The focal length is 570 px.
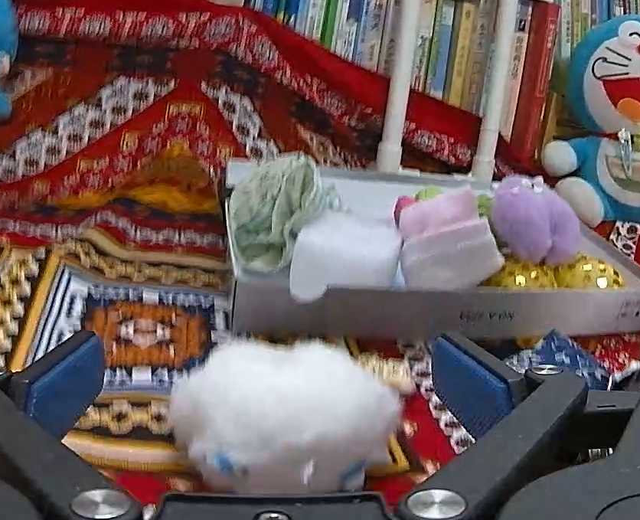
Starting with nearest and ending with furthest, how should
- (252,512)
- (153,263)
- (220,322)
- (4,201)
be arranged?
(252,512), (220,322), (153,263), (4,201)

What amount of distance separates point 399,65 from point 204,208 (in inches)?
9.57

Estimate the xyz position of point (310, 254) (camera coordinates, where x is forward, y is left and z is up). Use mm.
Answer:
(313, 5, 3)

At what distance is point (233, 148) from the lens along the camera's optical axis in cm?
50.8

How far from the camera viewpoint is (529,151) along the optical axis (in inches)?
24.77

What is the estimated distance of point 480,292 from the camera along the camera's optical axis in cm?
31.8

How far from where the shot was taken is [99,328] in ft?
0.923

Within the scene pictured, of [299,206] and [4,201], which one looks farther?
[4,201]

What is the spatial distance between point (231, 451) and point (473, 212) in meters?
0.210

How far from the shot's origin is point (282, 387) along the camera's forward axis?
21.2 cm

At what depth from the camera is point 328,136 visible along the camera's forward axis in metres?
0.571

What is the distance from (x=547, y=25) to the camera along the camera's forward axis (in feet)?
1.886

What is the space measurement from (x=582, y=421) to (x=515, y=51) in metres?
0.611

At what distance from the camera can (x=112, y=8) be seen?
1.368 feet

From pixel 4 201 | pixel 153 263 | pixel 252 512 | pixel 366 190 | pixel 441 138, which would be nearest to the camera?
pixel 252 512

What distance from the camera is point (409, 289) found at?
309 mm

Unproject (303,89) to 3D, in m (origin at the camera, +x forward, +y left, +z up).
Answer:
(0.525, 0.014, 0.160)

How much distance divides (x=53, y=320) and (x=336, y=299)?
0.151 metres

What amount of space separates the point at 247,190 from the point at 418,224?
120 mm

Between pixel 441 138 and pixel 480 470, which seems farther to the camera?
pixel 441 138

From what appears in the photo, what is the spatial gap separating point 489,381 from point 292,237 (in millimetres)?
235

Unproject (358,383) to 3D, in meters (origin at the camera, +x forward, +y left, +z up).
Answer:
(0.222, -0.015, -0.048)

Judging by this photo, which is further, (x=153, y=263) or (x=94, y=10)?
(x=94, y=10)
